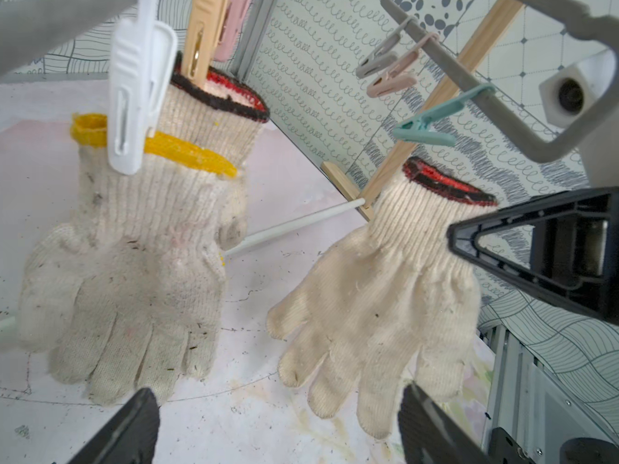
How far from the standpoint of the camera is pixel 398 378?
24.0 cm

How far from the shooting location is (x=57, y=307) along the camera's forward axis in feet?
0.616

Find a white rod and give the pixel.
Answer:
[296,225]

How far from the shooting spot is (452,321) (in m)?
0.212

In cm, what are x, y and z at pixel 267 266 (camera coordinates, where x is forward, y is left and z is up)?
(40.4, 5.7, -4.2)

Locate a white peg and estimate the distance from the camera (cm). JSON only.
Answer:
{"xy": [133, 88], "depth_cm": 10.8}

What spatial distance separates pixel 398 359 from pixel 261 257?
0.727 feet

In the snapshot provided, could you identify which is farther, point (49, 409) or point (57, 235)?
point (49, 409)

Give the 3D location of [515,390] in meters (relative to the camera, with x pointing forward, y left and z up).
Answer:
(0.516, -0.312, -0.227)

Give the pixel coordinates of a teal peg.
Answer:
[430,117]

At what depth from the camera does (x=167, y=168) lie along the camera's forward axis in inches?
5.51

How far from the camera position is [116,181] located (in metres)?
0.140

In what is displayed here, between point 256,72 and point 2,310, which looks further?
point 256,72

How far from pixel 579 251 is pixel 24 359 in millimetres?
378

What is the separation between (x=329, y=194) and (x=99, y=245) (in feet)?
1.483

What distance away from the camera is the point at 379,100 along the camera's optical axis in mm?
590

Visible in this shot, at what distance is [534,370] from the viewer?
0.575 meters

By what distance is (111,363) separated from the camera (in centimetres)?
24.2

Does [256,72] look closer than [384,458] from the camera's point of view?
No

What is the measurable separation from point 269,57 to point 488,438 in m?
0.733
